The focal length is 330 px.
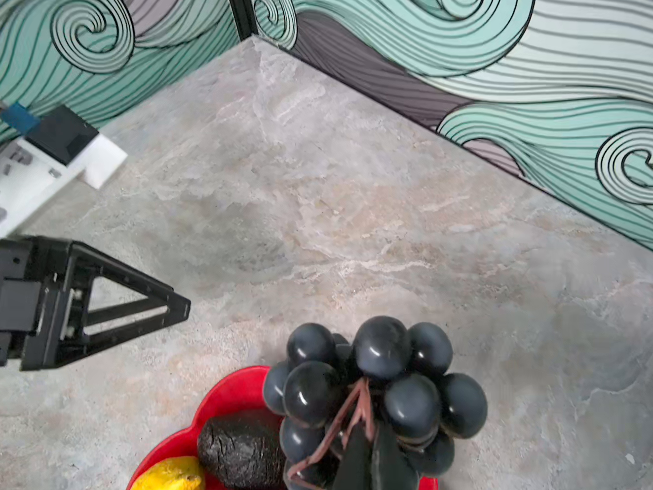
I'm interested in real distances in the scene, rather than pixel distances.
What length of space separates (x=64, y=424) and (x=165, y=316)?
8.15 inches

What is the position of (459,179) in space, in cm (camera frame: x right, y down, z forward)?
(19.9, -9.1, 47.3)

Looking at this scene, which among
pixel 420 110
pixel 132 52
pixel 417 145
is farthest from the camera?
pixel 132 52

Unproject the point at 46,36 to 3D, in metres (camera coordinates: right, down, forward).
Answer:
(-0.385, -0.271, 0.525)

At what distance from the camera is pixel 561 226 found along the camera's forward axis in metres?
0.42

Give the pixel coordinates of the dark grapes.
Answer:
(377, 363)

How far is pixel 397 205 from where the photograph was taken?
18.04 inches

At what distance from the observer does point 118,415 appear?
358mm

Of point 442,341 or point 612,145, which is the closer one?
point 442,341

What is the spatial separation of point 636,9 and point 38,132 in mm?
513

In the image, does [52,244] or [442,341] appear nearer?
[442,341]

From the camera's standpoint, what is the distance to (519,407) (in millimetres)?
318

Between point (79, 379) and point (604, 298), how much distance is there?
0.60 m

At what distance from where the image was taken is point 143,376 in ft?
1.23

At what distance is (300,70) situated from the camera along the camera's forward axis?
627 millimetres

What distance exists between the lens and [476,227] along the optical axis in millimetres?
429

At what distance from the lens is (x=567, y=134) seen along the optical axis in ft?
1.34

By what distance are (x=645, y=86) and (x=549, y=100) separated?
0.324ft
